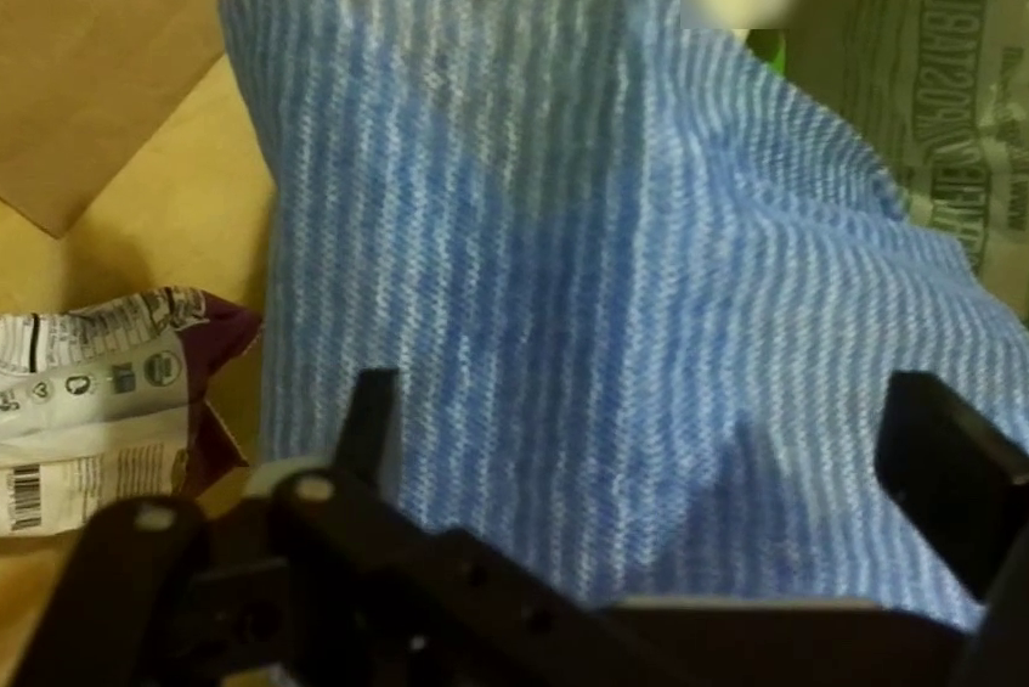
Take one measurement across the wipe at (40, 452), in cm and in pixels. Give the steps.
Real size ≈ 7.4 cm
Endpoints: (32, 314), (45, 535)
Size in pixels = √((45 - 32)² + (535 - 314)²) = 221 px
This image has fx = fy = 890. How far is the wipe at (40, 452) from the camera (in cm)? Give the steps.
Depth = focal length × real size / size in pixels = 890 × 7.4 / 221 = 29.8 cm
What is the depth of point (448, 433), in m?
0.180
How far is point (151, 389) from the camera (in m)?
0.302
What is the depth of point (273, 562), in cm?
11.1
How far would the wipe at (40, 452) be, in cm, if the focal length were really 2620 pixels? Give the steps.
Depth = focal length × real size / size in pixels = 2620 × 7.4 / 221 = 87.7 cm
